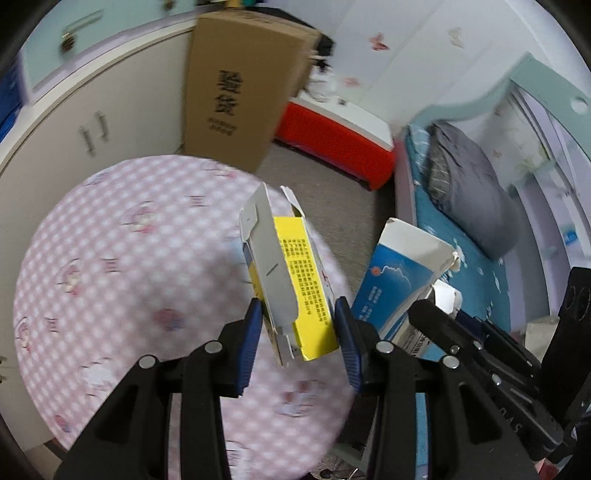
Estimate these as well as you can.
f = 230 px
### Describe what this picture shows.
A black gripper holds an open yellow-and-white carton above a round surface with a checked cloth, in a room with a bed, cabinets and a cardboard box.

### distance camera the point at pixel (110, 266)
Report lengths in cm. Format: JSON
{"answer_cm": 22.9}

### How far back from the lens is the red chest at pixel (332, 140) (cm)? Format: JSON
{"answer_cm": 125.0}

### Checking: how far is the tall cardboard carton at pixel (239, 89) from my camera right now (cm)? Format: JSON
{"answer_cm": 73.4}

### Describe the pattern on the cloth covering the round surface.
Pink and white checks with cartoon figures

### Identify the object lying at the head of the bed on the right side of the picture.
It is a dark grey pillow.

